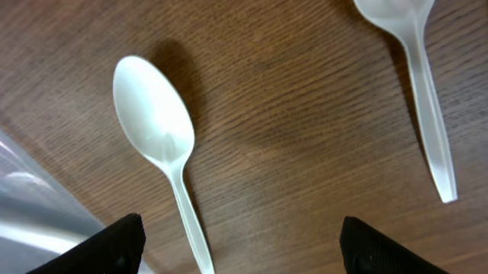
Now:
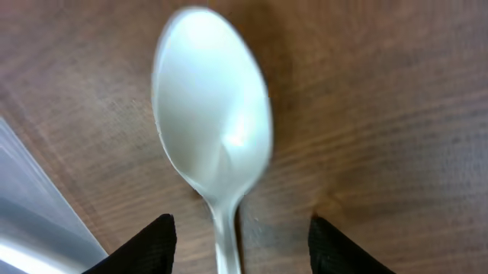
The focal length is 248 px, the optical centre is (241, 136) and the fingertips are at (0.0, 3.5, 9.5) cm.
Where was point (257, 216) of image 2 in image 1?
[201, 177]
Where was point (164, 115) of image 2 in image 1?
[125, 119]
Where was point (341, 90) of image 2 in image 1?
[233, 87]
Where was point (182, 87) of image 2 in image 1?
[133, 100]
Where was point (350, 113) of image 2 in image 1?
[242, 100]
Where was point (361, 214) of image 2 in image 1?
[266, 164]
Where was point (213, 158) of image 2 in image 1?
[162, 142]
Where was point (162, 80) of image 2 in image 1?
[120, 98]
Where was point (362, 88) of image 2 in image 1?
[246, 85]
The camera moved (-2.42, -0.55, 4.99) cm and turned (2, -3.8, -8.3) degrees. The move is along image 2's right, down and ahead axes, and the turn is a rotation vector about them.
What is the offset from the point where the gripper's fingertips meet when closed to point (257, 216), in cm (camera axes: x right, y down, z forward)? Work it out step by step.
Match in image 1: (201, 177)
Lens distortion: small
Without the rotation = (201, 177) rotated by (-2, 3.8, 8.3) degrees = (211, 180)
Disparity in x = 211 − 257 = -46 px
Pixels from centre = 211 − 241 = -30 px
Depth = (focal length × move right − pixels from centre × move ahead) / disparity = (248 × (-2.42) − (-30) × 4.99) / (-46) = (-600.16 − (-149.7)) / (-46) = -450.46 / (-46) = 9.8 cm
Right of the camera = (x − centre x) × depth / focal length = (257 − 241) × 9.8 / 248 = 0.6 cm
Down from the camera = (y − centre y) × depth / focal length = (216 − 136) × 9.8 / 248 = 3.2 cm
From the fingertips = (right, down, depth) − fingertips = (0.6, 3.2, 9.8) − (0.0, 3.5, 9.5) = (0.6, -0.3, 0.3) cm
Would closing now pinch that exact spot? yes
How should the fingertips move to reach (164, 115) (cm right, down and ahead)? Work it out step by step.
Match in image 1: (125, 119)
Lens distortion: small
Without the rotation = (125, 119) rotated by (-2, 3.8, 8.3) degrees = (148, 113)
Disparity in x = 148 − 164 = -16 px
Pixels from centre = 148 − 241 = -93 px
Depth = (focal length × move right − pixels from centre × move ahead) / disparity = (248 × (-2.42) − (-93) × 4.99) / (-16) = (-600.16 − (-464.07)) / (-16) = -136.09 / (-16) = 8.5 cm
Right of the camera = (x − centre x) × depth / focal length = (164 − 241) × 8.5 / 248 = -2.6 cm
Down from the camera = (y − centre y) × depth / focal length = (115 − 136) × 8.5 / 248 = -0.7 cm
From the fingertips = (right, down, depth) − fingertips = (-2.6, -0.7, 8.5) − (0.0, 3.5, 9.5) = (-2.6, -4.2, -1.0) cm
Would closing now pinch that exact spot? no
